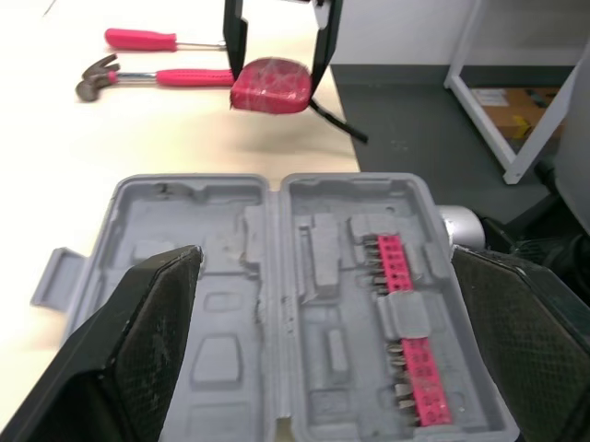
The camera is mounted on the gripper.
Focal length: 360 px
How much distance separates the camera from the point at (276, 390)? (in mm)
Approximately 193 mm.
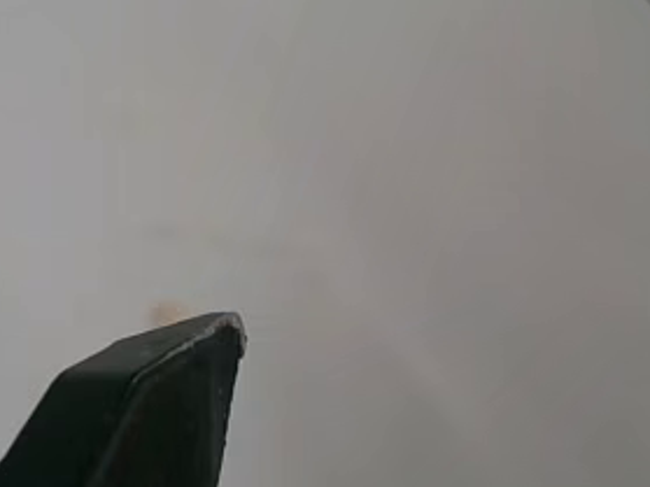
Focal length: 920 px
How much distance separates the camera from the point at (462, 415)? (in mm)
Approximately 163 mm.
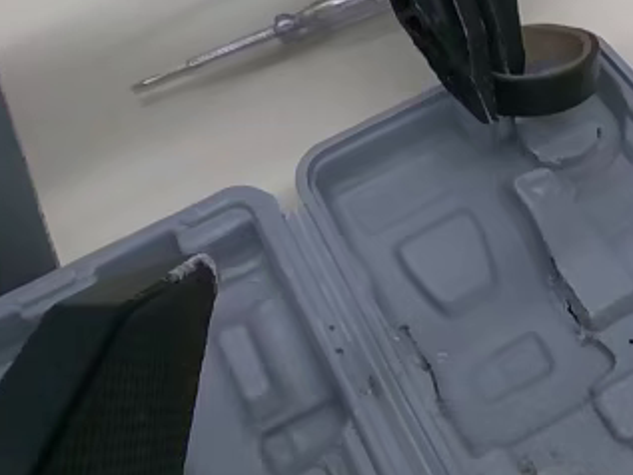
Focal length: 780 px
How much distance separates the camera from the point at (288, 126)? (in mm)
Approximately 301 mm.
